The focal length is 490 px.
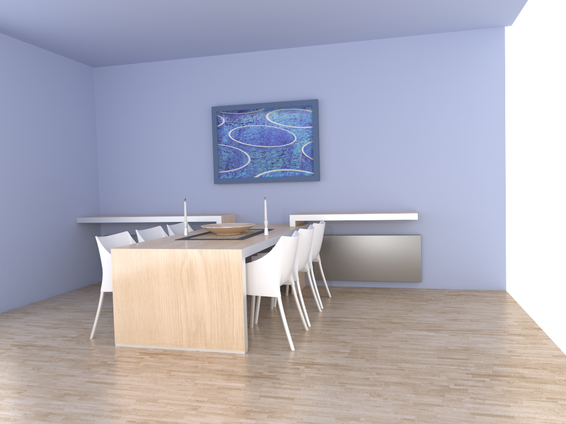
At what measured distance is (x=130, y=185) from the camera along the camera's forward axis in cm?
611

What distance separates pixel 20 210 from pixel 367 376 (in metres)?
3.90

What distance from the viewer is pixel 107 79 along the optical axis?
611 centimetres

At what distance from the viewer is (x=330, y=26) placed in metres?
4.80

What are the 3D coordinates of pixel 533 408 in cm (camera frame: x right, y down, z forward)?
(124, 97, 242)

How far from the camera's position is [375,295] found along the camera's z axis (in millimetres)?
5036

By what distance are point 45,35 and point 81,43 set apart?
370 mm

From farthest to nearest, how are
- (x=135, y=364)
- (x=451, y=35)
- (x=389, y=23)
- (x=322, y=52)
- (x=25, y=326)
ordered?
1. (x=322, y=52)
2. (x=451, y=35)
3. (x=389, y=23)
4. (x=25, y=326)
5. (x=135, y=364)

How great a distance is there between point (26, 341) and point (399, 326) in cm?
290

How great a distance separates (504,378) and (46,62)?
208 inches

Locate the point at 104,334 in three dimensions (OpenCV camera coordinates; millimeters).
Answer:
(-1417, 973, 3896)

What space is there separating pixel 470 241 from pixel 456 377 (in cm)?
259

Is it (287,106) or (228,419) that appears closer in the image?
(228,419)

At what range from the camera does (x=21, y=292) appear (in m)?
4.96

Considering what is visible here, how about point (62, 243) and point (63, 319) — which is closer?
point (63, 319)

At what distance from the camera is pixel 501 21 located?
479cm

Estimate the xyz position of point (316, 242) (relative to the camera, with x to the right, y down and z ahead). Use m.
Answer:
(0.32, 0.28, 4.63)

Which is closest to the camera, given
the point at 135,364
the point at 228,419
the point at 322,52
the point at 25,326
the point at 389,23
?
the point at 228,419

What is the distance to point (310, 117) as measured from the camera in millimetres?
5430

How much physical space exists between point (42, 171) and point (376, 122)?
3.63m

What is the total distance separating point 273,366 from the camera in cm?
310

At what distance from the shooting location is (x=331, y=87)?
542cm

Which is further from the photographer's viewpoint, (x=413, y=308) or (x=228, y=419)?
(x=413, y=308)
